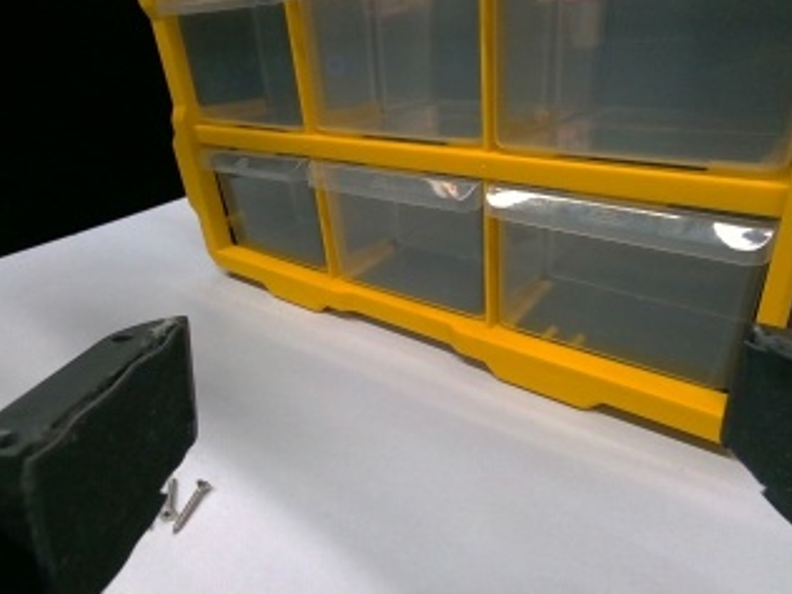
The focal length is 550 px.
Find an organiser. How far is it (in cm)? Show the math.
Pixel: (630, 279)
Opposite edges: (501, 271), (754, 306)
Apparent size = √((754 - 501)² + (306 - 271)²) = 255 px
Physical size ≈ 11.0 cm
Distance from the camera = focal length · physical size / apparent size = 550 · 11.0 / 255 = 23.7 cm
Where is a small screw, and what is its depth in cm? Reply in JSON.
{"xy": [201, 484], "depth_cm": 24.8}
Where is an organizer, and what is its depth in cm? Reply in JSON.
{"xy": [535, 174], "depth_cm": 23.5}
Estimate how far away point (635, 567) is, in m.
0.19
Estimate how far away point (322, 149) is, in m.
0.31
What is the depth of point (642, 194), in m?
0.21
